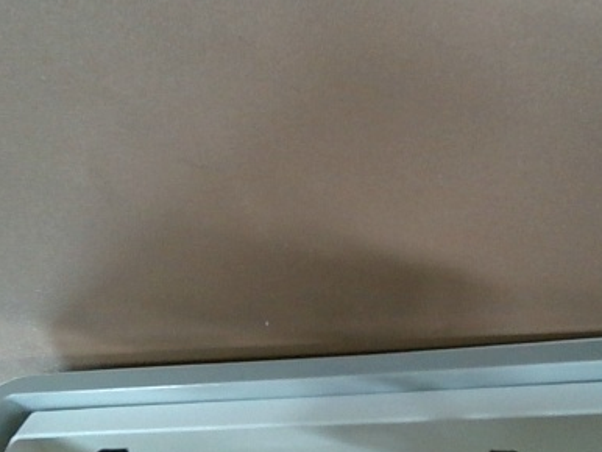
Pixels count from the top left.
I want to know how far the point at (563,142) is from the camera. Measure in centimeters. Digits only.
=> 15.7
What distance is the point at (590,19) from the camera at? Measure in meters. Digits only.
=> 0.142
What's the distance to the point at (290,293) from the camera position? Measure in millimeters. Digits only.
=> 199
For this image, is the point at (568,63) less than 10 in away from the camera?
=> Yes.
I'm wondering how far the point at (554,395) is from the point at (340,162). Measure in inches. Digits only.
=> 3.7
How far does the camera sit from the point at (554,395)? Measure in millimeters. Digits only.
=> 173
